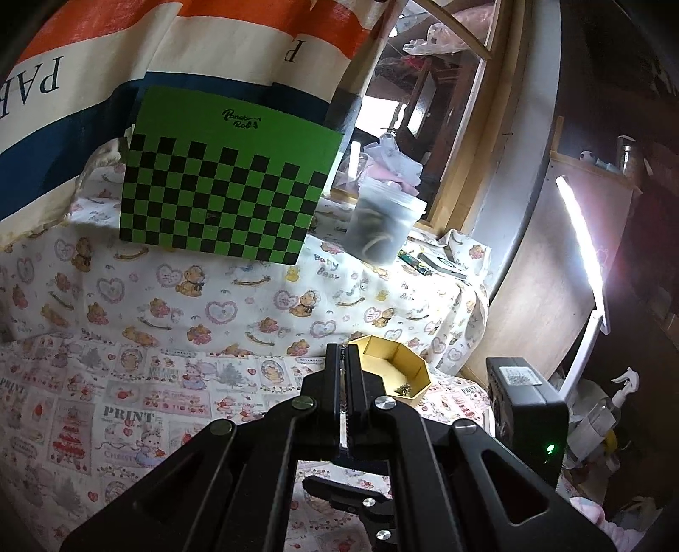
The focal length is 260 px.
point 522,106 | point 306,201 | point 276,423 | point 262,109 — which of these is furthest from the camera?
point 522,106

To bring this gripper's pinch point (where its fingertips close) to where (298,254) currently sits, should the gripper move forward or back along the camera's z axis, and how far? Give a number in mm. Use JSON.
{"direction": "forward", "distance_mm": 112}

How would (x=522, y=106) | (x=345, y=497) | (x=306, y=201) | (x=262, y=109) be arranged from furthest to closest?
1. (x=522, y=106)
2. (x=306, y=201)
3. (x=262, y=109)
4. (x=345, y=497)

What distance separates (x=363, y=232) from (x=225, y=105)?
22.4 centimetres

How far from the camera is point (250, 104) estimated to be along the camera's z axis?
0.15 metres

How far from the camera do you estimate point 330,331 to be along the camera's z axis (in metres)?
0.34

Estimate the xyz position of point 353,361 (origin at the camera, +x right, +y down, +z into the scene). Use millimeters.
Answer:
(7, 33, 107)

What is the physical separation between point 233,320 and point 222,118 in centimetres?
20.8

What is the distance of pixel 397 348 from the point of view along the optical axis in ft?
1.25

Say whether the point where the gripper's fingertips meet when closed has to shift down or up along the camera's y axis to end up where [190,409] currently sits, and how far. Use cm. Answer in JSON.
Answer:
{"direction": "down", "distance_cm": 8.6}

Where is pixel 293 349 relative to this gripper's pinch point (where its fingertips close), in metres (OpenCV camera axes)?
(-0.058, 0.051, 0.201)

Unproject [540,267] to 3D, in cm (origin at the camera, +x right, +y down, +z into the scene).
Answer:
(37.8, -3.1, 37.8)

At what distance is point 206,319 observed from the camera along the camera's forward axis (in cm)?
25.9

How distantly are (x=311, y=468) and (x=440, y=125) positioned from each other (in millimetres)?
1039

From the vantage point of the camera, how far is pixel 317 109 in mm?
269

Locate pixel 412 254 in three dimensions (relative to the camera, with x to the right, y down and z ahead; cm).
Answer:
(13.8, -5.4, 46.7)

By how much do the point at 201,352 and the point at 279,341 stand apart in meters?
0.10

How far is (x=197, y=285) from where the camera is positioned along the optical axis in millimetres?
237

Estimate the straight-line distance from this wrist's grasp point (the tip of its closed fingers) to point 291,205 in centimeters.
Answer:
13.6

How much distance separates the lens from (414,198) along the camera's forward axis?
0.30 metres

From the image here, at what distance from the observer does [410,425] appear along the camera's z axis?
0.07m

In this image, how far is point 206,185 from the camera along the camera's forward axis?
17.4 centimetres

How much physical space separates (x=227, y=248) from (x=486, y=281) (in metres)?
0.49

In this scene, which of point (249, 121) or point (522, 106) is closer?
point (249, 121)

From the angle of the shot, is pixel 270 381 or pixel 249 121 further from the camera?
pixel 270 381

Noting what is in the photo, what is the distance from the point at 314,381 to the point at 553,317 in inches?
18.35

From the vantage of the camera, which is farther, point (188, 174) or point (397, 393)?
point (397, 393)
